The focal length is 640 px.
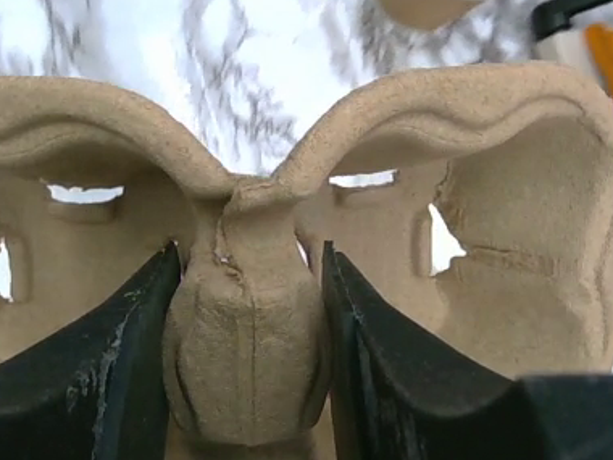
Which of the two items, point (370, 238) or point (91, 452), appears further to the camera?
point (370, 238)

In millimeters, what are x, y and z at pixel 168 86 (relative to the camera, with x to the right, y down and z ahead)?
(-89, -93, 401)

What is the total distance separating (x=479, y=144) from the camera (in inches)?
5.08

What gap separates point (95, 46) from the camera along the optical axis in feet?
1.285

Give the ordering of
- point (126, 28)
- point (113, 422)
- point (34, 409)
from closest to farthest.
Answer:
point (34, 409)
point (113, 422)
point (126, 28)

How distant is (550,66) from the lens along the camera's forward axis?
0.437ft

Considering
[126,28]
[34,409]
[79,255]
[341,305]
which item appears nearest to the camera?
[34,409]

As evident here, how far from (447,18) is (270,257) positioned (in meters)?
0.342

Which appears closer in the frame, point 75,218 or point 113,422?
point 113,422

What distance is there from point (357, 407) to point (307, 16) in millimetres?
379

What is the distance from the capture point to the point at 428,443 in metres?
0.050

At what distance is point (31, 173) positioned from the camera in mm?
128

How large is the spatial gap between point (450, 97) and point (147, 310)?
6.9 centimetres

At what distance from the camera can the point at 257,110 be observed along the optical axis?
0.414 metres

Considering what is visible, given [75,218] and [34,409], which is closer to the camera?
[34,409]

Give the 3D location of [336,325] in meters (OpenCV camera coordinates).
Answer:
(0.005, 0.017, 0.115)

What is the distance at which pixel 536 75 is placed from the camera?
13.1 centimetres

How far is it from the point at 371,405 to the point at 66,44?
0.375 meters

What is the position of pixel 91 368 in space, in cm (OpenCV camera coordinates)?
(-2.8, 1.8, 8.1)

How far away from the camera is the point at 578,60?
44.5 centimetres

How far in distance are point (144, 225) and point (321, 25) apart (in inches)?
12.38

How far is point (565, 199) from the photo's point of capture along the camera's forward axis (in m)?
0.153

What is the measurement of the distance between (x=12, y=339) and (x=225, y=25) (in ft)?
0.992
